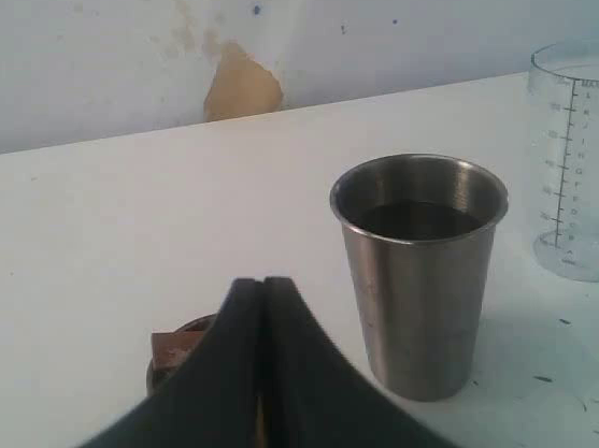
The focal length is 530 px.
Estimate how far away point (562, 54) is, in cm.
35.2
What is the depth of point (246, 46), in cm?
70.9
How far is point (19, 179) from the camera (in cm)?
61.9
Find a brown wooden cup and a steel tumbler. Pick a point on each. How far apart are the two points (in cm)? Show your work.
Brown wooden cup: at (173, 355), depth ≈ 25.6 cm
Steel tumbler: at (419, 271), depth ≈ 24.5 cm
Difference in the image plane ≈ 12.3 cm
Depth difference = 25.6 - 24.5 = 1.1 cm
Straight-line distance = sqrt(difference in the image plane^2 + depth difference^2) = sqrt(12.3^2 + 1.1^2) = 12.3 cm
